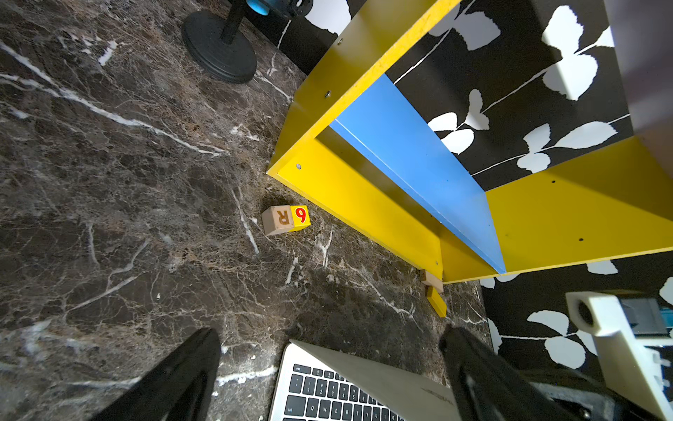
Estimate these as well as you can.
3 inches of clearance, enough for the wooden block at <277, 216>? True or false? True.
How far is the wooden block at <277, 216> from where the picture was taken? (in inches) The wooden block at <277, 216> sits about 11.9 inches away.
